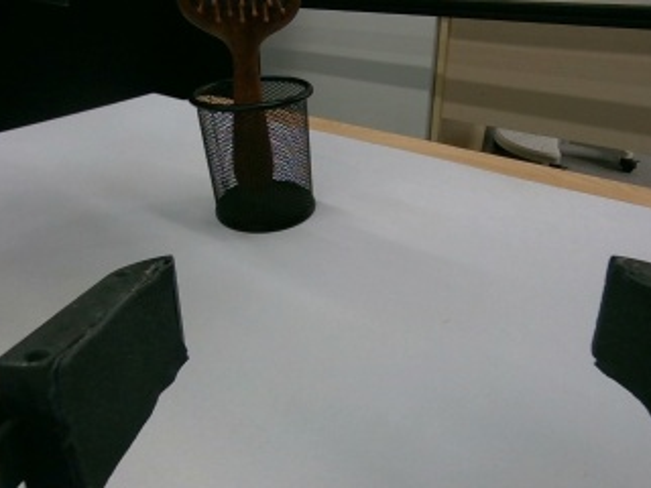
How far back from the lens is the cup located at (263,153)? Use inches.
12.5 in
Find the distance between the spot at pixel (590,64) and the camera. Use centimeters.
118.2 cm
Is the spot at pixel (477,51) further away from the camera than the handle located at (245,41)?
yes
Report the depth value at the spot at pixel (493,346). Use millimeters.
237 mm
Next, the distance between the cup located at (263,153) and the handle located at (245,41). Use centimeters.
8.2 cm
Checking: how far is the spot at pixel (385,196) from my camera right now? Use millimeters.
392 mm
